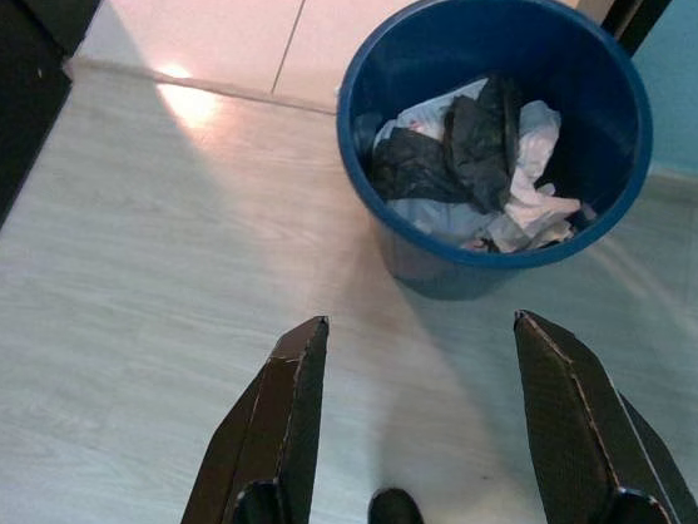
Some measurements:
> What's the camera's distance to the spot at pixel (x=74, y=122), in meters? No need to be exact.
0.86 m
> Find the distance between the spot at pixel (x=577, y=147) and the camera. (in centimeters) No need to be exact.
58 cm
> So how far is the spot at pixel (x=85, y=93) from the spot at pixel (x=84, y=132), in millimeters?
78 mm
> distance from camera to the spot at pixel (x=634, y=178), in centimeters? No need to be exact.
46 cm
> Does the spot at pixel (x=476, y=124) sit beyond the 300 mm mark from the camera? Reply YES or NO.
YES
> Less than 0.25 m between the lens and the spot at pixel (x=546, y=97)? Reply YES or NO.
NO
